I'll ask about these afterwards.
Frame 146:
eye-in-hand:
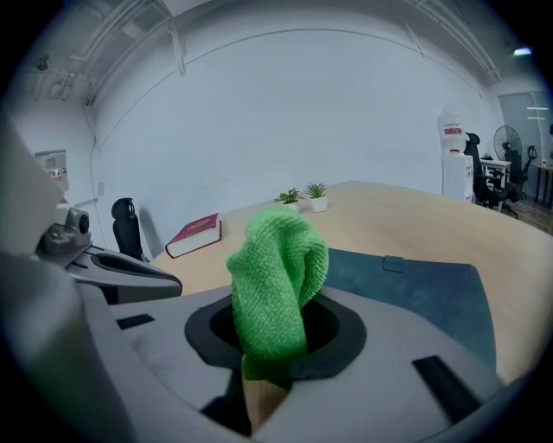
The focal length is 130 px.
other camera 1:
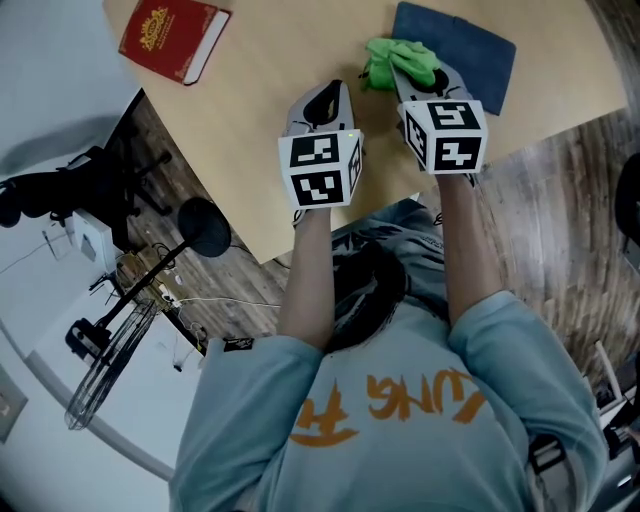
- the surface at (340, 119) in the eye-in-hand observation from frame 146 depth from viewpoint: 0.75 metres.
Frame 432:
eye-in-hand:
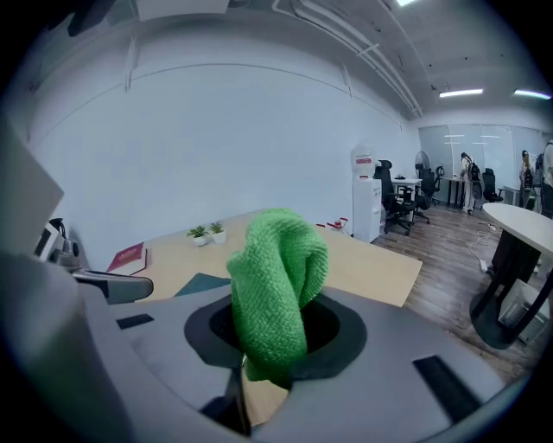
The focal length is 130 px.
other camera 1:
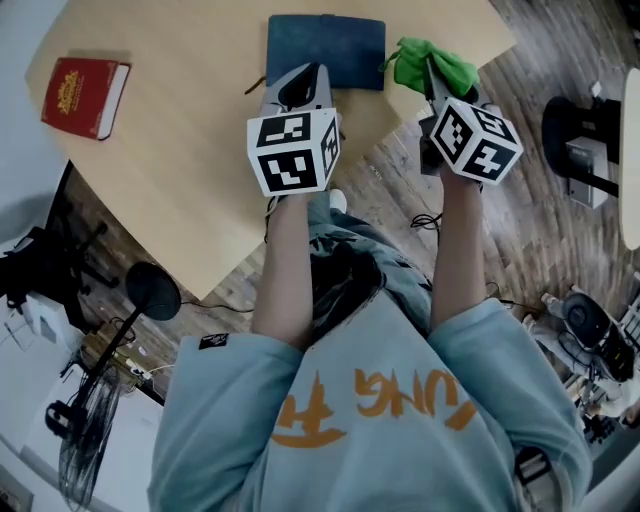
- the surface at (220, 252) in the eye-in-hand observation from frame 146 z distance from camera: 0.32 metres.
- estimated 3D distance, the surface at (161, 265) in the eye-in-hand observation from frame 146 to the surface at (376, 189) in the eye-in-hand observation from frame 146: 0.83 metres.
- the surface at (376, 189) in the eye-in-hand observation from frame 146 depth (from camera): 0.47 metres.
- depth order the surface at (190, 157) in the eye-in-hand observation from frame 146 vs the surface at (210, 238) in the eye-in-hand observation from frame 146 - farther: The surface at (190, 157) in the eye-in-hand observation from frame 146.
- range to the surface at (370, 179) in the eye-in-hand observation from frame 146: 0.86 metres.
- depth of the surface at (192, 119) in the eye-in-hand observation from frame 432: 0.77 metres.
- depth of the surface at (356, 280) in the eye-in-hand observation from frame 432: 0.23 metres.
